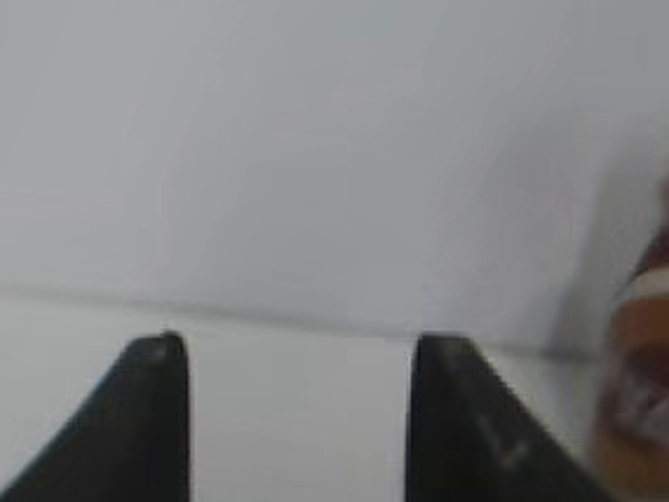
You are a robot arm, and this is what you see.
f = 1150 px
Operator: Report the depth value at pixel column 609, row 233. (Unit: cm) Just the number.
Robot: 49.1
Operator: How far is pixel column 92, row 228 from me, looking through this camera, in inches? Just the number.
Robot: 20.1
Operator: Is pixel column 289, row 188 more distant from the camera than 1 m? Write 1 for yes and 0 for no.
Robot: 0
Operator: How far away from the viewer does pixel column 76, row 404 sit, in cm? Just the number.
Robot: 47.4
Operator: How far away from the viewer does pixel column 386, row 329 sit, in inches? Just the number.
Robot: 20.7
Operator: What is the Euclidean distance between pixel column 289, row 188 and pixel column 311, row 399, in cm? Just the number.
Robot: 8.8
